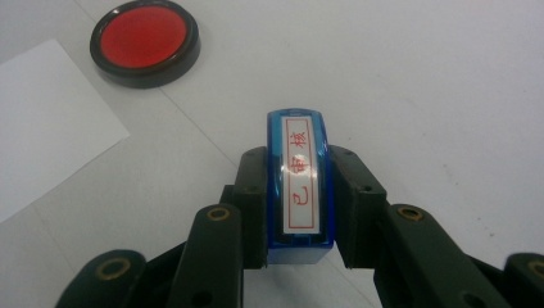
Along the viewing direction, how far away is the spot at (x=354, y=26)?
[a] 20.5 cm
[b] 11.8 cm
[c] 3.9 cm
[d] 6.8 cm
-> [a] 20.5 cm
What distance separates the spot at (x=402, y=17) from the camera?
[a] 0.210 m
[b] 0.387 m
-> [a] 0.210 m
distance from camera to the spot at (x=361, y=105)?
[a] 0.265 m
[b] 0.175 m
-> [b] 0.175 m
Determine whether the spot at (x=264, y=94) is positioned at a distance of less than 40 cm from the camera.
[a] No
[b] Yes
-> [b] Yes
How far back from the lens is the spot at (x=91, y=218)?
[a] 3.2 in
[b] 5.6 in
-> [b] 5.6 in
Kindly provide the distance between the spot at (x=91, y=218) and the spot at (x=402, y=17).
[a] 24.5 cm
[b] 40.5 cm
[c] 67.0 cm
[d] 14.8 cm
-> [a] 24.5 cm
